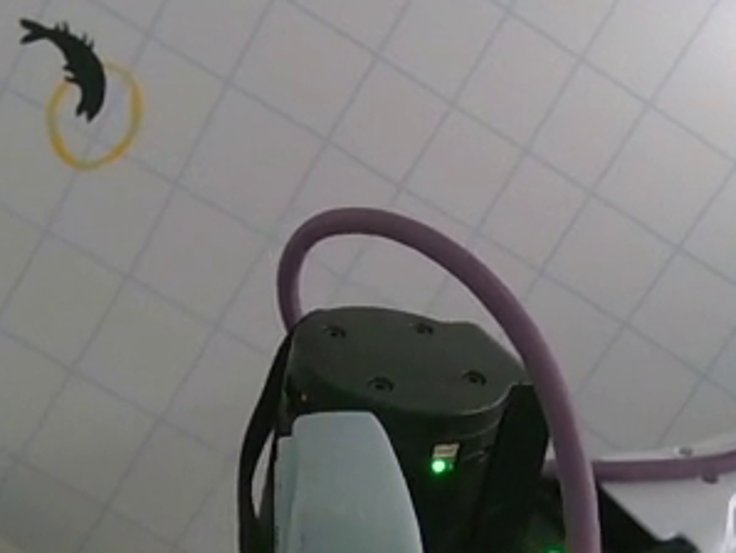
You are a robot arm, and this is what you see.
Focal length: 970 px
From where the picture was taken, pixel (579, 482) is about 11.1 in away.
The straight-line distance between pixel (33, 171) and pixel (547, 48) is 15.4 in.
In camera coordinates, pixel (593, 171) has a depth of 29.2 in.
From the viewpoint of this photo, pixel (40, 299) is 28.8 in away.
